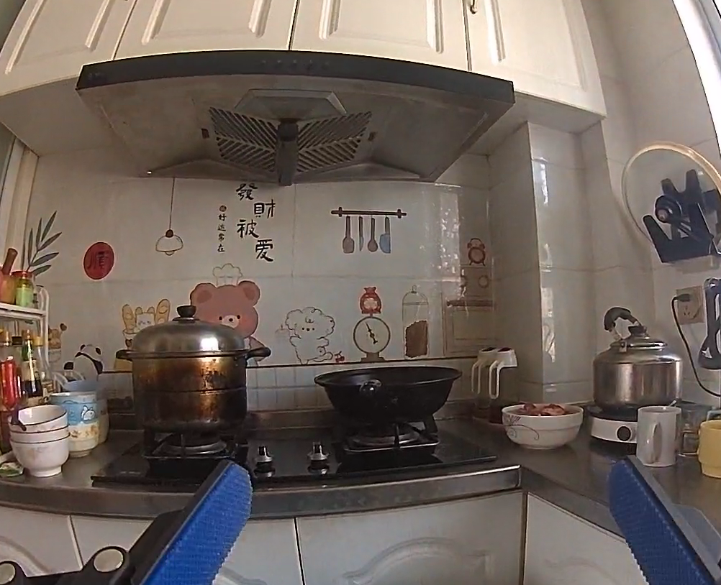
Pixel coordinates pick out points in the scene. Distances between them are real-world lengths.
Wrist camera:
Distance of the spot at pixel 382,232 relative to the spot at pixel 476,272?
30.9 centimetres
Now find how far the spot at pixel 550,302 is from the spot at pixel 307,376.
66.9 centimetres
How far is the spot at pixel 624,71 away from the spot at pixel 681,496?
119.6 centimetres
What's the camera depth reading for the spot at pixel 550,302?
104.5 centimetres
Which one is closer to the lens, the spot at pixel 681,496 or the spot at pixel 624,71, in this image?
the spot at pixel 681,496
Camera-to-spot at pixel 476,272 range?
130.3 centimetres
